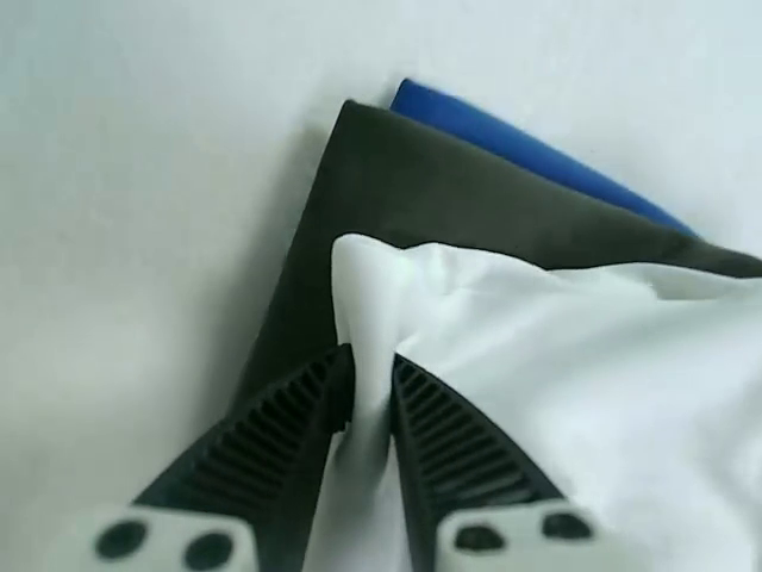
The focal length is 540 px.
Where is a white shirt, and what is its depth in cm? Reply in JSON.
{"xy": [573, 395], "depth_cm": 14.4}
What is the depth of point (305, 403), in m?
0.112
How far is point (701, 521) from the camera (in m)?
0.153
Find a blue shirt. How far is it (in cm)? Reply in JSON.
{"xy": [524, 150], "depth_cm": 16.9}
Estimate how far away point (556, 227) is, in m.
0.160
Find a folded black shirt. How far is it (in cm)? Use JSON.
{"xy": [394, 192], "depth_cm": 15.0}
